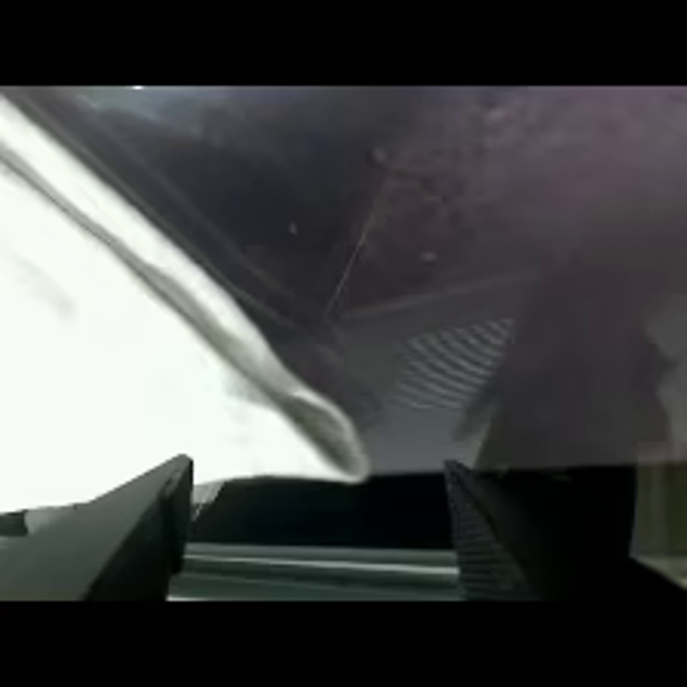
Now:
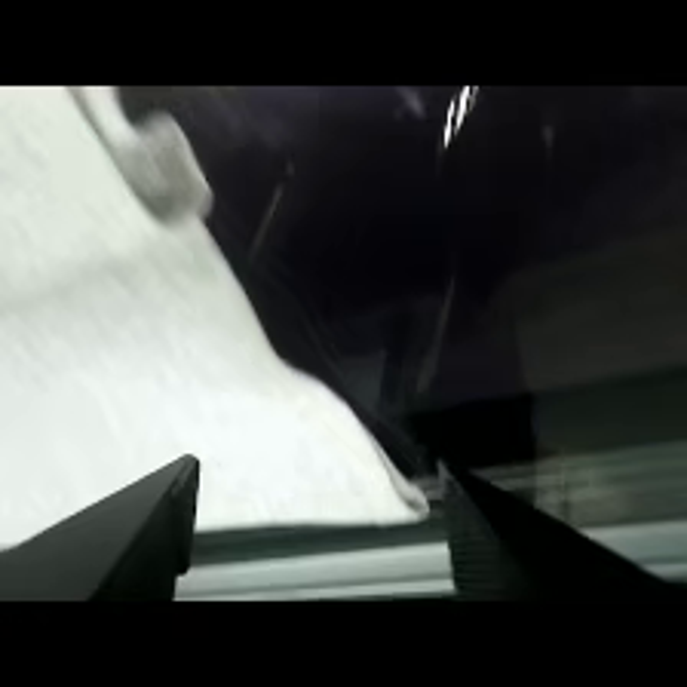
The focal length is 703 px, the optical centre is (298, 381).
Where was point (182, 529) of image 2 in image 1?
on the gripper
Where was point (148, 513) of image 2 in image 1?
on the gripper
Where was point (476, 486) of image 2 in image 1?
on the gripper
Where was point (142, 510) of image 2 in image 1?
on the gripper
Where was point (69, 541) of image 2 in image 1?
on the gripper
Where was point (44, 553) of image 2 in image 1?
on the gripper
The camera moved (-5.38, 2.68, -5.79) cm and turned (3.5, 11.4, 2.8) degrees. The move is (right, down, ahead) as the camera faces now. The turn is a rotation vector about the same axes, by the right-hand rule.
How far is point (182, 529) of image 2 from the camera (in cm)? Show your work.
Same point in image 1: it moves with the camera, so can't triangulate
Estimated depth ≈ 15.1 cm
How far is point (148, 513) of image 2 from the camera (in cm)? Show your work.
Same point in image 1: it moves with the camera, so can't triangulate
Estimated depth ≈ 12.9 cm
